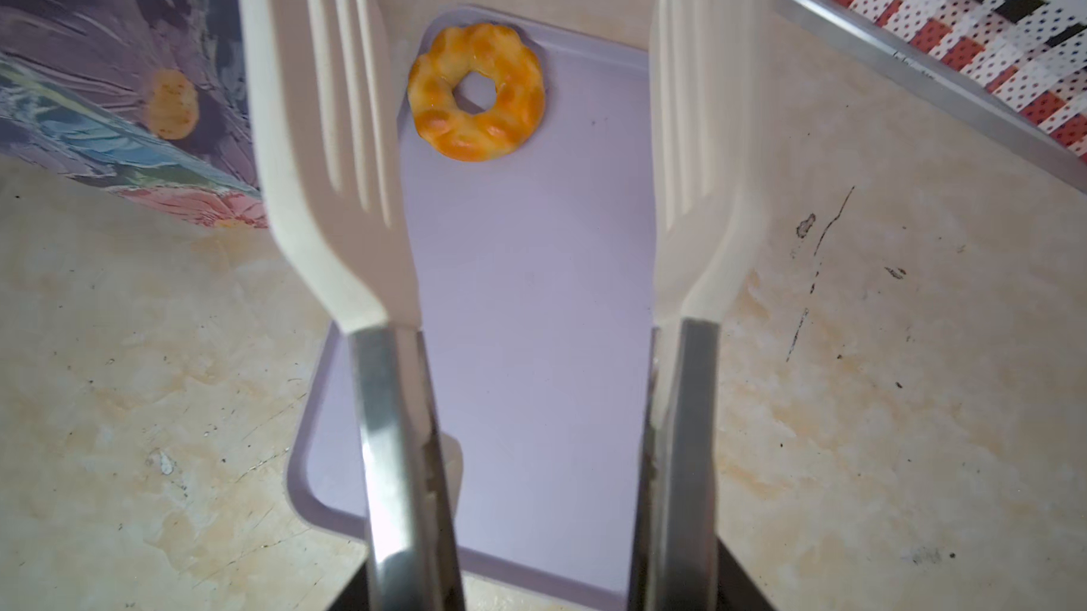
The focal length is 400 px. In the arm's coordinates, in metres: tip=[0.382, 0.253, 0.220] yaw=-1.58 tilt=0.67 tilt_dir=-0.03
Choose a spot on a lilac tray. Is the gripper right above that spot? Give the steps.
Lilac tray: pixel (531, 300)
Going straight down, the gripper lands at: (532, 412)
Error right in the picture ≈ -0.001 m
Error up in the picture ≈ 0.076 m
Picture right, in the arm's axes = (cos(yaw), sin(yaw)) = (cos(-1.58), sin(-1.58)) = (-0.009, -1.000)
Picture up, in the arm's axes = (-sin(yaw), cos(yaw)) = (1.000, -0.009)
Move = error right · picture right + error up · picture up = -0.001 · (-0.009, -1.000) + 0.076 · (1.000, -0.009) = (0.076, 0.000) m
New position = tip + move = (0.382, 0.253) + (0.076, 0.000) = (0.458, 0.253) m
Length of the move = √(0.076² + 0.000²) = 0.076 m
Lined up (within 0.02 m)? 0.076 ≥ 0.02, so no
